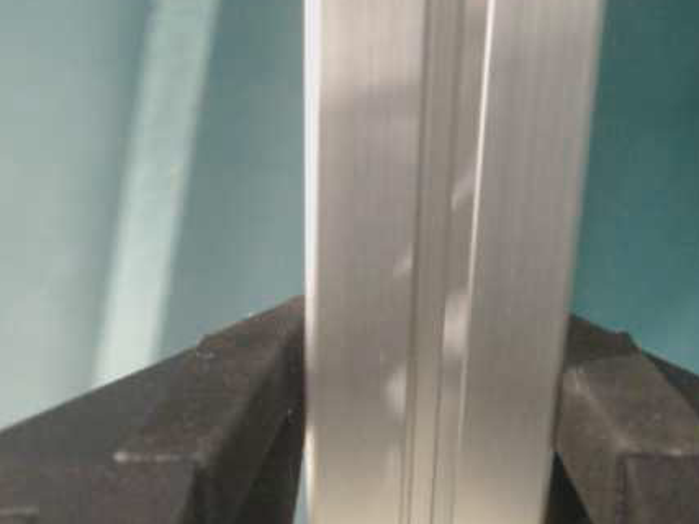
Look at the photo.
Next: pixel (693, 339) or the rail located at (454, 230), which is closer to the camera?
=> The rail located at (454, 230), it seems.
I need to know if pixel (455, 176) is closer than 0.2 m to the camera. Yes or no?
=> Yes.
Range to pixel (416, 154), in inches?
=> Maybe 4.3 in.
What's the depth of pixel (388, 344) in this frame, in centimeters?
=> Depth: 11.6 cm.
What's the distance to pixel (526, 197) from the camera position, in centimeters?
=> Approximately 10.9 cm.
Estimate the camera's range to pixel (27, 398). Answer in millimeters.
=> Looks like 269 mm.
